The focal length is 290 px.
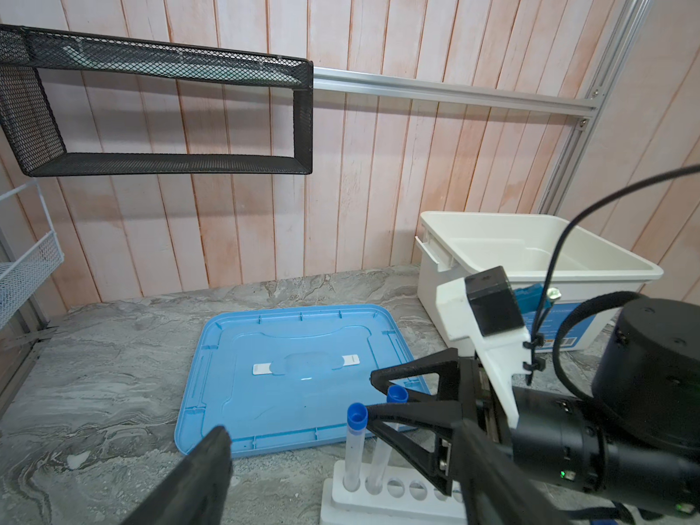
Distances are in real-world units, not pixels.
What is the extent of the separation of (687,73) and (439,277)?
0.65 metres

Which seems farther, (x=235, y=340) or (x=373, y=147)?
(x=373, y=147)

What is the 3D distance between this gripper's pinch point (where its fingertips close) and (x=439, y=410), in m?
0.14

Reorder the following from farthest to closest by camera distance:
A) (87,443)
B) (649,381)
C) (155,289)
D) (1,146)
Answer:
(155,289), (1,146), (87,443), (649,381)

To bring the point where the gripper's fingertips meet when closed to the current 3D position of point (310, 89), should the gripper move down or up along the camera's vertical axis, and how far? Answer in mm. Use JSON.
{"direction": "up", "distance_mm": 262}

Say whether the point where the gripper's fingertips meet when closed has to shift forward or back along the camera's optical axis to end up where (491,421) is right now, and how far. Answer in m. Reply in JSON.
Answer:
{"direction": "forward", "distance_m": 0.101}

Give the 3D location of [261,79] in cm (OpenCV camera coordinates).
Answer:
(-11.3, -21.7, 37.6)

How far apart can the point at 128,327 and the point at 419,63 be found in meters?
0.70

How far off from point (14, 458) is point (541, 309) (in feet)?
1.77

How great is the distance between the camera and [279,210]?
1.966 ft

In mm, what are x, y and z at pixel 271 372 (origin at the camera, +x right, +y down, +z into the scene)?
(-119, 155, 433)

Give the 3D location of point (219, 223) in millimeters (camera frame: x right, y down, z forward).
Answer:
(-254, -70, 564)

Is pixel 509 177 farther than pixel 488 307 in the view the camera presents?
Yes

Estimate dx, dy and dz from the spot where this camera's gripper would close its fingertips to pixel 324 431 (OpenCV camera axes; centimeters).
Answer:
(-3.0, 14.8, 27.6)

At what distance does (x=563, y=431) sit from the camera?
193 mm

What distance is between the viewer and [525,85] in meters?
0.69

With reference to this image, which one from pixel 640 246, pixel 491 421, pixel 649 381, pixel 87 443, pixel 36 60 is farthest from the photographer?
pixel 640 246

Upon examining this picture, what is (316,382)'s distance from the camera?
42.9 cm

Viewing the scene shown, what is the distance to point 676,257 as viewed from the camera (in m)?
0.65

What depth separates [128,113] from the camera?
44.7cm

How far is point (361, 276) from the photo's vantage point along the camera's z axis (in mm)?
701

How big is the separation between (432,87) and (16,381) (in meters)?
0.80

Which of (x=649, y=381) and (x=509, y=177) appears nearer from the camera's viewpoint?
(x=649, y=381)

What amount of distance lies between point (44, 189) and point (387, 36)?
0.61 metres

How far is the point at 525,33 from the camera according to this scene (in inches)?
24.89

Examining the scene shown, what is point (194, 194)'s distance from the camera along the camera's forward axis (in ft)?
1.73

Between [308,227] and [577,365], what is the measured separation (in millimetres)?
557
